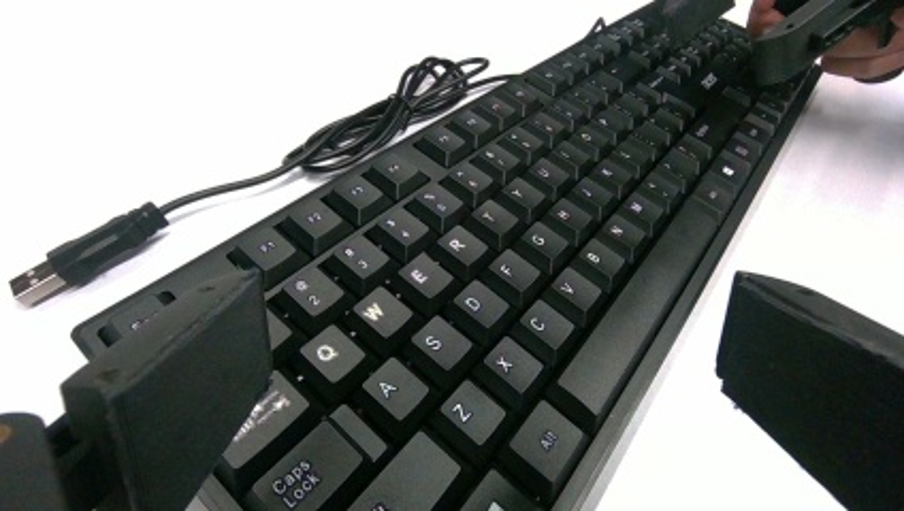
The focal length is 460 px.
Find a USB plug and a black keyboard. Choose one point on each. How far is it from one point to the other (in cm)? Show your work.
USB plug: at (79, 260), depth ~ 14.3 cm
Black keyboard: at (487, 271), depth ~ 15.3 cm
Offset across the image ~ 12.8 cm
Depth offset = 15.3 - 14.3 = 1.0 cm
Straight-line distance = sqrt(offset across the image**2 + depth offset**2) = sqrt(12.8**2 + 1.0**2) = 12.8 cm
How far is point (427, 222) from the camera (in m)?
0.165
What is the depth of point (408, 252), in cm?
15.2
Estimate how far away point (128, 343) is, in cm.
6.1
